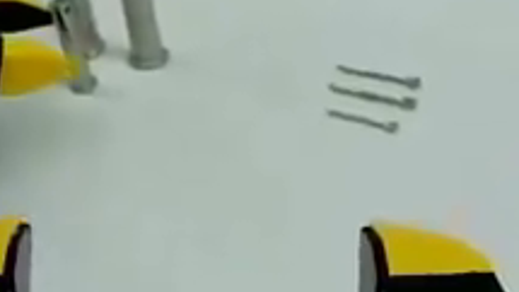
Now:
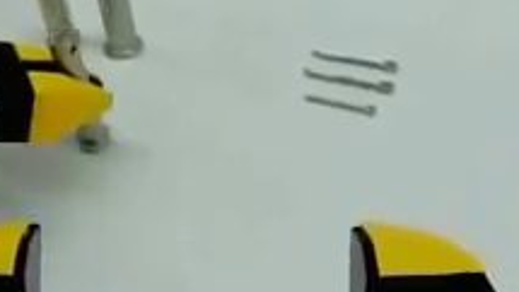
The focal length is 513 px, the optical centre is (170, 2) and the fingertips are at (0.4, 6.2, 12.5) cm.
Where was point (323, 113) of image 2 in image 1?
[344, 128]
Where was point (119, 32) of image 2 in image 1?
[145, 43]
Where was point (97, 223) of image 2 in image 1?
[114, 228]
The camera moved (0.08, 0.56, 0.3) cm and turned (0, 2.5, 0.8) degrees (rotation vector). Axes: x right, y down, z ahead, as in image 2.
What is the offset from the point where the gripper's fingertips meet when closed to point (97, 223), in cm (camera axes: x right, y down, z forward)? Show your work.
In image 1: (114, 228)
Lens distortion: too large to triangulate
Depth by eye ≈ 21.5 cm
Right of the camera ≈ -3.3 cm
Down from the camera ≈ 10.0 cm
Offset = (right, down, depth) - fingertips = (-3.3, 10.0, 21.5) - (0.4, 6.2, 12.5) = (-3.7, 3.8, 9.0) cm
Between the fingers? no
